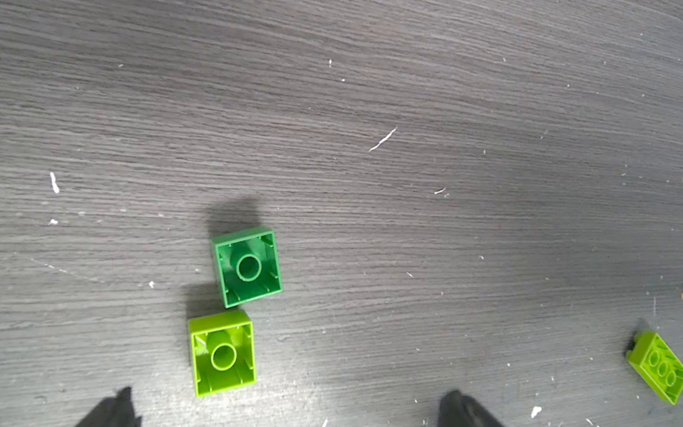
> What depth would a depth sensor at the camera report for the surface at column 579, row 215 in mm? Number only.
350
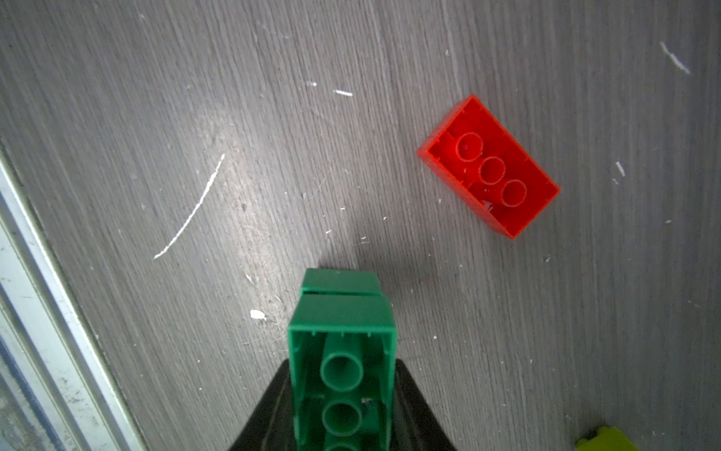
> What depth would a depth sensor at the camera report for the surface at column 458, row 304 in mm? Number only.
163
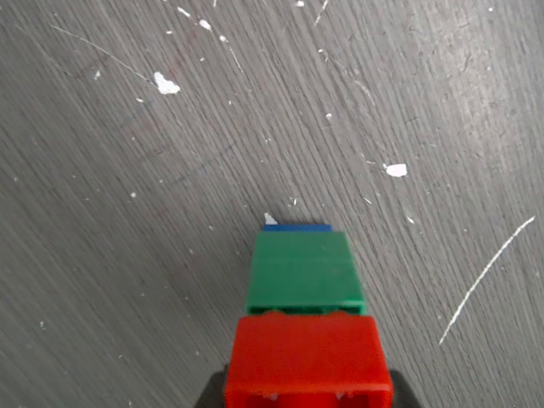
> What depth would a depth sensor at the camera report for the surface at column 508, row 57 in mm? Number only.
154
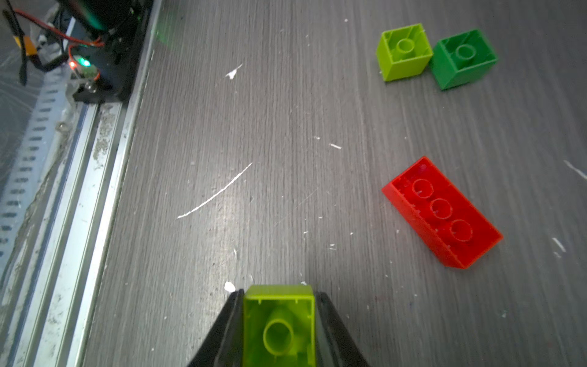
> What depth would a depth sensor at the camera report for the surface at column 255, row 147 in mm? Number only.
188
